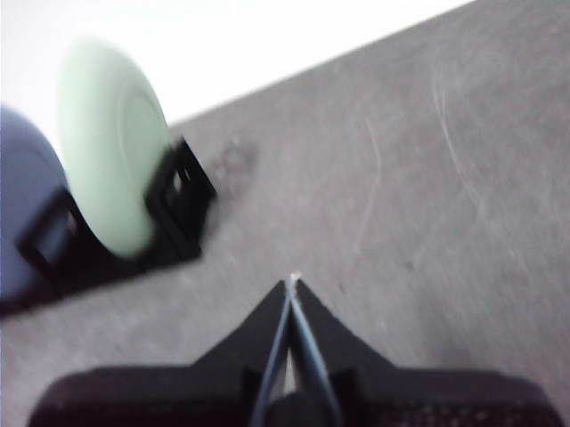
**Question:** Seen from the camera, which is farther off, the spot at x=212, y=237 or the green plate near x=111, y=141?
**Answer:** spot at x=212, y=237

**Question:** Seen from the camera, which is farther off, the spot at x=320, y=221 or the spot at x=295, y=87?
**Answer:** spot at x=295, y=87

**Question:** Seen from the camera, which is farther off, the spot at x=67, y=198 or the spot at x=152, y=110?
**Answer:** spot at x=67, y=198

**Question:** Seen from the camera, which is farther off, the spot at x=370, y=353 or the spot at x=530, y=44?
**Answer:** spot at x=530, y=44

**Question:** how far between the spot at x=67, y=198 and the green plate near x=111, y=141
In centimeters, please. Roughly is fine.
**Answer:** 21

